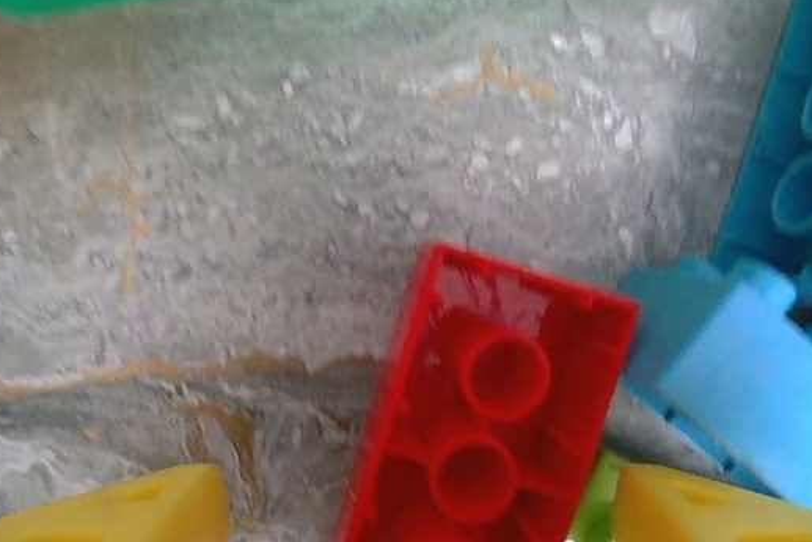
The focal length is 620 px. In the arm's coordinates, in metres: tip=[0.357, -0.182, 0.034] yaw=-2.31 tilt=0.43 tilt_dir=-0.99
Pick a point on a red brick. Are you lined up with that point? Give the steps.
Red brick: at (475, 473)
Where the gripper would land: (420, 500)
Offset right in the image ≈ 0.009 m
Offset up in the image ≈ 0.004 m
Image right, in the arm's axes = (cos(yaw), sin(yaw)) = (cos(-2.31), sin(-2.31)) = (-0.674, -0.739)
Image up, in the arm's axes = (-sin(yaw), cos(yaw)) = (0.739, -0.674)
Move = offset right * image right + offset up * image up = 0.009 * (-0.674, -0.739) + 0.004 * (0.739, -0.674) = (-0.003, -0.009) m
New position = tip + move = (0.357, -0.182) + (-0.003, -0.009) = (0.354, -0.191) m
Length of the move = sqrt((-0.003)^2 + (-0.009)^2) = 0.009 m
Lined up (within 0.02 m)? 0.009 < 0.02, so yes
